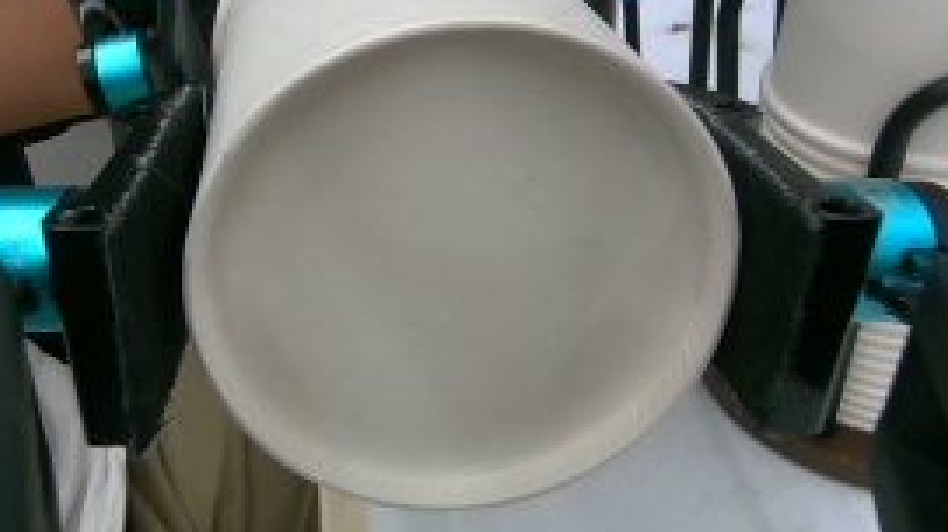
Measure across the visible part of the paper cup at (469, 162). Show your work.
Physical span: about 5.7 cm
Edge pixels: (223, 393), (609, 33)
Apparent span = sqrt((609 - 223)^2 + (393 - 33)^2) = 528 px
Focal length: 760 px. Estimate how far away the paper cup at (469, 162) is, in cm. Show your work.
Depth = focal length * physical span / apparent span = 760 * 5.7 / 528 = 8.2 cm
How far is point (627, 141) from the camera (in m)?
0.079
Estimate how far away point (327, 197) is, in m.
0.080
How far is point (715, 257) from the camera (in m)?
0.083
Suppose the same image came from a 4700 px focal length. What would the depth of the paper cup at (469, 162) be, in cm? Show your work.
Depth = focal length * physical span / apparent span = 4700 * 5.7 / 528 = 50.7 cm
